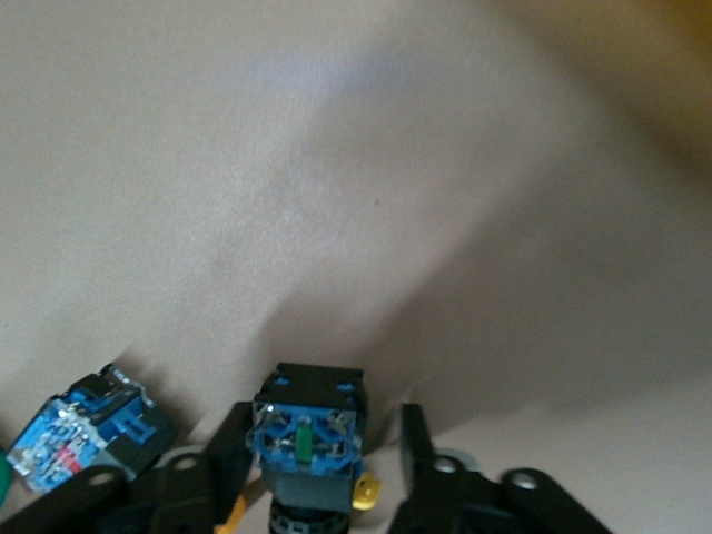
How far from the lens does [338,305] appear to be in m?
0.152

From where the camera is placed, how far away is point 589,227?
0.448ft

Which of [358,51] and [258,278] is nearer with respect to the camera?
[358,51]

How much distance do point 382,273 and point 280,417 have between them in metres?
0.057

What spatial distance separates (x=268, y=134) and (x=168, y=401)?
111mm

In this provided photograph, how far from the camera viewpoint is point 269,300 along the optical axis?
0.155 metres

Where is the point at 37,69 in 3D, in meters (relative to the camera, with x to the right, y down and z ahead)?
(-0.109, -0.068, 0.145)

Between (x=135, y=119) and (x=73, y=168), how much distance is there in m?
0.030

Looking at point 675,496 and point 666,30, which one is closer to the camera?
point 666,30

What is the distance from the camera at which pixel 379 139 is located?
13.8cm

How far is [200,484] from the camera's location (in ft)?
0.352

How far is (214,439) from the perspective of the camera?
0.130 metres

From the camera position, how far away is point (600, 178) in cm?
13.3

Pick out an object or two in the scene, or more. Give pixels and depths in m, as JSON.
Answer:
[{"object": "yellow-capped blue-grey button", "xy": [306, 436], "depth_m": 0.131}]

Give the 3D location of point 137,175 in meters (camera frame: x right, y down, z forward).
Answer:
(-0.078, -0.033, 0.150)

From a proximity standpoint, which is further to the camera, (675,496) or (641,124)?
(675,496)

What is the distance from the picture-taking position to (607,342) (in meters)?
0.144

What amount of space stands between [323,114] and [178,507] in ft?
0.377
